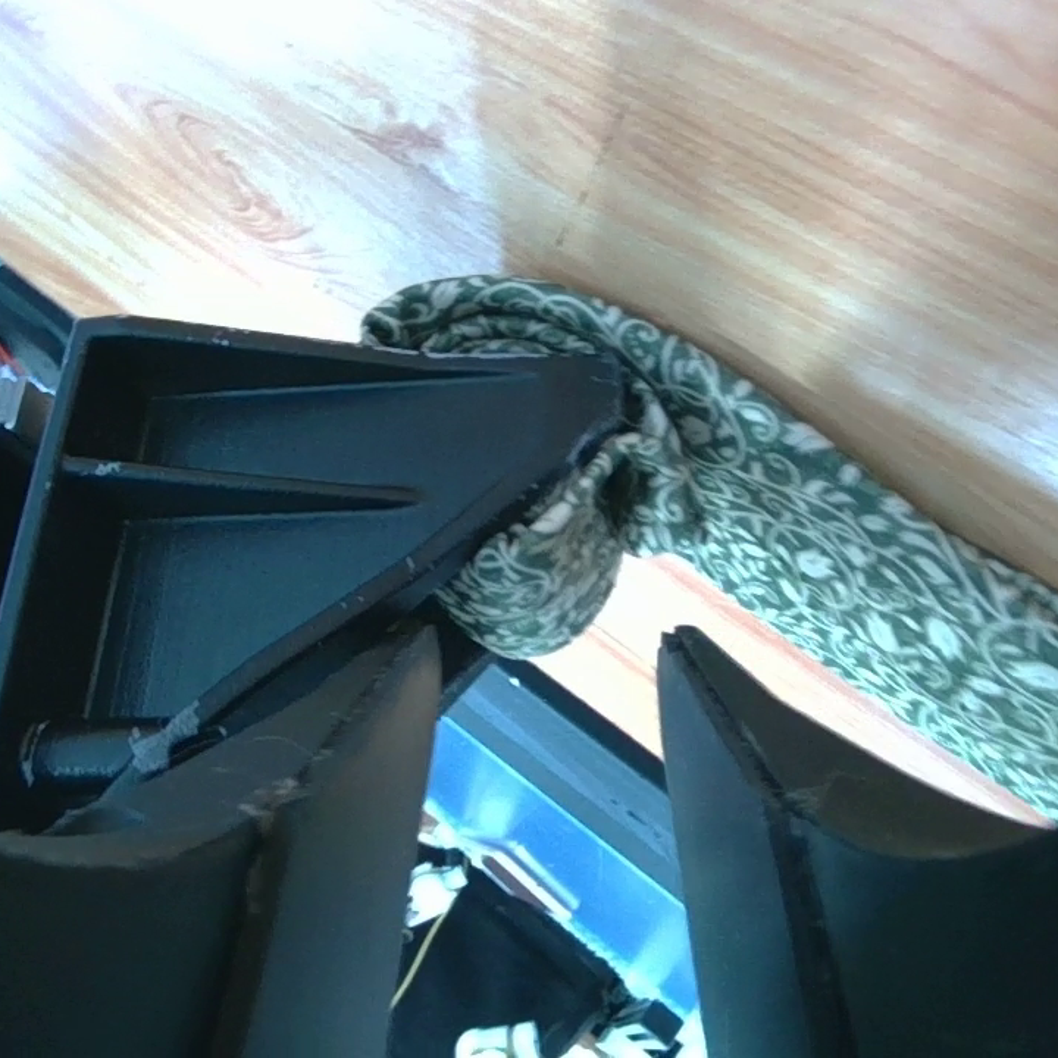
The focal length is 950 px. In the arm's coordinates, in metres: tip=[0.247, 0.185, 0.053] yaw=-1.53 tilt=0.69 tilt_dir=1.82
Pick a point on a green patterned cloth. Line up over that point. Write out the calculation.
Green patterned cloth: at (720, 487)
Going straight down, the gripper lands at: (666, 491)
Error right in the image ≈ 0.008 m
Error up in the image ≈ 0.006 m
Image right, in the arm's axes = (cos(yaw), sin(yaw)) = (cos(-1.53), sin(-1.53)) = (0.041, -0.999)
Image up, in the arm's axes = (-sin(yaw), cos(yaw)) = (0.999, 0.041)
Move = error right * image right + error up * image up = 0.008 * (0.041, -0.999) + 0.006 * (0.999, 0.041) = (0.006, -0.008) m
Target = tip + move = (0.247, 0.185) + (0.006, -0.008) = (0.253, 0.177) m
Length of the move = sqrt(0.006^2 + (-0.008)^2) = 0.010 m
Lined up before moving (within 0.02 m)? 0.010 < 0.02, so yes
